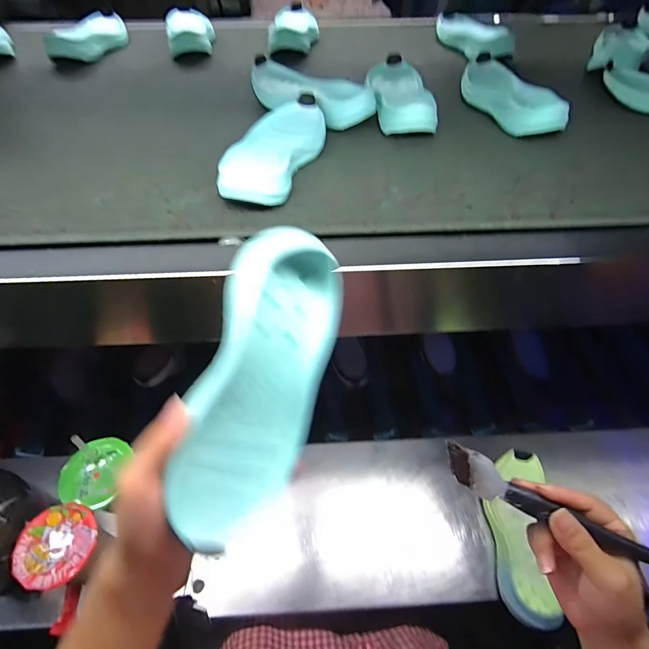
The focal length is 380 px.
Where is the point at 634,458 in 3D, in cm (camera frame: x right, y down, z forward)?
(52.9, 23.0, 66.0)

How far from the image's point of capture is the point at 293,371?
27.1 cm

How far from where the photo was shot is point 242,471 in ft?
0.85

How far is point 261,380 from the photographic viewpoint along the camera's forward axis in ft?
0.87

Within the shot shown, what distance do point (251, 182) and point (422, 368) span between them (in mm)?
576

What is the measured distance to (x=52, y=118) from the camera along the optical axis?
0.55m

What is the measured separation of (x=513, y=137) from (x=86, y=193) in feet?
1.75

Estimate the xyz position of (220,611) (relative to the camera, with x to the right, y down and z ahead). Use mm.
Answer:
(-148, 409, 533)

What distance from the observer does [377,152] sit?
0.49 m

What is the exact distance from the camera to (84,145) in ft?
1.64

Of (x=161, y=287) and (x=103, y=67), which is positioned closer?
(x=161, y=287)

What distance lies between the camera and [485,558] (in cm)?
56.8

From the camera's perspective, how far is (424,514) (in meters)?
0.61

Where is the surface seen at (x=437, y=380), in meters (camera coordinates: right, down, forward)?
(0.243, 0.121, 0.828)

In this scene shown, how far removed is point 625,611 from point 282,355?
0.29 metres

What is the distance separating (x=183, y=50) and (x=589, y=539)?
34.63 inches

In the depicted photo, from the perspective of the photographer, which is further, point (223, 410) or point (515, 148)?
point (515, 148)

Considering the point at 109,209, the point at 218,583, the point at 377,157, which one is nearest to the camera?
the point at 109,209

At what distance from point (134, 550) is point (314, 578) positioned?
418mm

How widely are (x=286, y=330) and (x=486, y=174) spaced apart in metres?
0.33

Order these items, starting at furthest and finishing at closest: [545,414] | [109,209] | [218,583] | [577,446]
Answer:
1. [545,414]
2. [577,446]
3. [218,583]
4. [109,209]

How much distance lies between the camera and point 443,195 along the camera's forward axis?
0.43 metres

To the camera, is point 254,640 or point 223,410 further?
point 254,640
